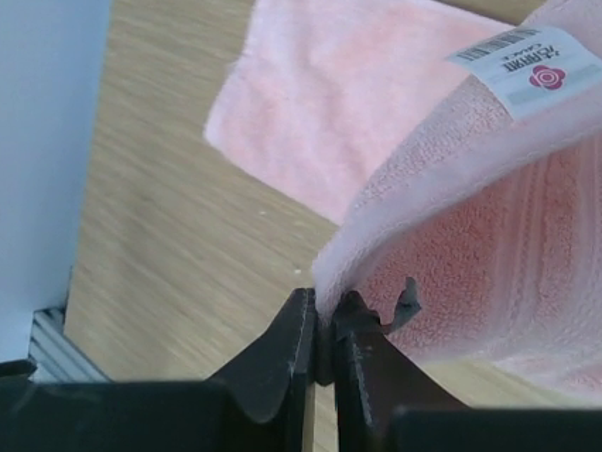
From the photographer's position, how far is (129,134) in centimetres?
61.7

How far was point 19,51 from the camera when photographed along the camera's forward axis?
625 millimetres

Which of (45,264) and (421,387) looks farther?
(45,264)

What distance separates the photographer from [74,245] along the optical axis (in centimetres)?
79.4

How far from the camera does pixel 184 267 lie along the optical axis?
1.910 feet

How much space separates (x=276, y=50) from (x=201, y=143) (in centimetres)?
12.6

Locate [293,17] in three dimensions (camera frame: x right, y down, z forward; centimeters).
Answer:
(-0.6, -17.0, 45.4)

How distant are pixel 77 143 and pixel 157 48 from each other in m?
0.221

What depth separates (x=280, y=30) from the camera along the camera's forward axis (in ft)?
1.521

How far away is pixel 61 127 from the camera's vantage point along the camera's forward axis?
0.700 meters

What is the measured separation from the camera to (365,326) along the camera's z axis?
0.111m

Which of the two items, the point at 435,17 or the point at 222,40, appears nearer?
the point at 435,17

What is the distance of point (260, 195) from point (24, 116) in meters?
0.341

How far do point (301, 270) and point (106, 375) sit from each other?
1.169 ft

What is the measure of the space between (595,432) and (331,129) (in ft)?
1.376

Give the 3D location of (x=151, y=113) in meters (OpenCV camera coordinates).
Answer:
(-0.155, -0.117, 0.588)

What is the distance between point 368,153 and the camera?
422 millimetres

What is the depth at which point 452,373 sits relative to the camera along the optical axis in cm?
39.7

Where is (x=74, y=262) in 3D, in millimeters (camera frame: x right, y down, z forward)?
(-287, 46, 719)

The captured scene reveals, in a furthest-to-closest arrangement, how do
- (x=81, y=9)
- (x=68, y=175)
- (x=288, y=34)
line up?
(x=68, y=175) → (x=81, y=9) → (x=288, y=34)

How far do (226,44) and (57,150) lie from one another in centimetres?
32.0

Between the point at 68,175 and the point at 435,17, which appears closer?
the point at 435,17

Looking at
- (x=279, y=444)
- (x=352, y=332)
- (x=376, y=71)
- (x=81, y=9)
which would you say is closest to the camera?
(x=279, y=444)
